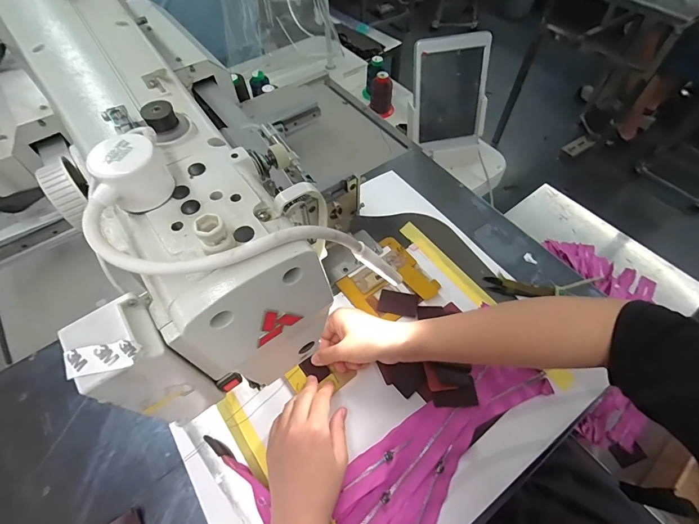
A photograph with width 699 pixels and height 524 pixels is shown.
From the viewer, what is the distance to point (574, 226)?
35.50 inches

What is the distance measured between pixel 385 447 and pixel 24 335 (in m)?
0.480

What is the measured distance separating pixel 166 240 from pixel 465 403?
0.351 metres

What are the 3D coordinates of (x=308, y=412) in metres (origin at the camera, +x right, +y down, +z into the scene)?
(-0.040, 0.147, 0.346)

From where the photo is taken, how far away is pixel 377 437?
39.6 centimetres

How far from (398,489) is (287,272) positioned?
0.931 feet

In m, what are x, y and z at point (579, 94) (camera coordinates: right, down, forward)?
(1.429, -1.038, 2.201)

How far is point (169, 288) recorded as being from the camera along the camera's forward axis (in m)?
0.217

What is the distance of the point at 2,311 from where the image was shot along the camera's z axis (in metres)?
0.490

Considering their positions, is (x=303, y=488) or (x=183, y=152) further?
(x=303, y=488)

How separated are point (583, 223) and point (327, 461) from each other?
34.78 inches

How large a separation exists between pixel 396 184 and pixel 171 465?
502 millimetres

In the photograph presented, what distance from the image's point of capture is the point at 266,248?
0.210 metres

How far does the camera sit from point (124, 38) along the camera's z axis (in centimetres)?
37.6

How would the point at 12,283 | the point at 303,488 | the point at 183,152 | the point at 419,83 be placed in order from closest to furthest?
the point at 183,152
the point at 303,488
the point at 12,283
the point at 419,83

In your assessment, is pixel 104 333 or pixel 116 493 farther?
pixel 116 493

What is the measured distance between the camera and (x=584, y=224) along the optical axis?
0.896 m

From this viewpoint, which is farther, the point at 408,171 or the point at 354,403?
the point at 408,171

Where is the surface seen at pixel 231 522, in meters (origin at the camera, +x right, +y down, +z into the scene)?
(-0.119, 0.263, 0.357)

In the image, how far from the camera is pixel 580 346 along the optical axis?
1.047 ft

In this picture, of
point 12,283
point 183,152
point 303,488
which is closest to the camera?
point 183,152

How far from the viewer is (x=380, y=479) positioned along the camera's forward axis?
1.186 ft

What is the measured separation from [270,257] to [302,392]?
214mm
